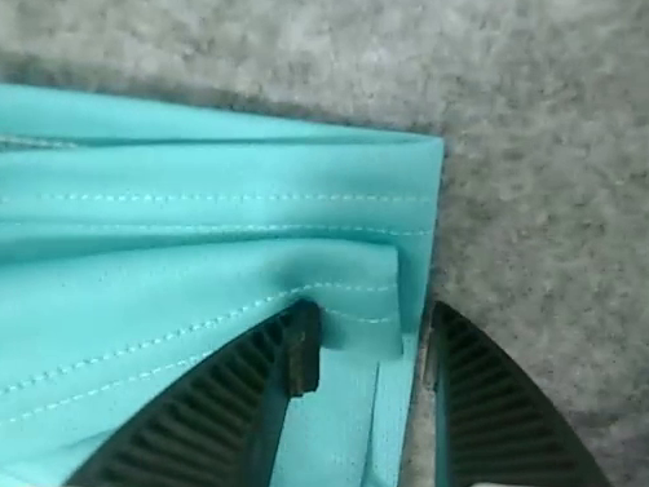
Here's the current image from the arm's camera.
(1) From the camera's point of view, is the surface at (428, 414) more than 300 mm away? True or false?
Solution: false
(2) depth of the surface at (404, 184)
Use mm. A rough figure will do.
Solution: Depth: 103 mm.
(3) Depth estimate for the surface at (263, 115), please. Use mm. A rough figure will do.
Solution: Maybe 104 mm.
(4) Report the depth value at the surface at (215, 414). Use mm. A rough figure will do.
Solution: 96 mm from the camera.
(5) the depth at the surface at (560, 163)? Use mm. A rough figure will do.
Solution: Maybe 105 mm.
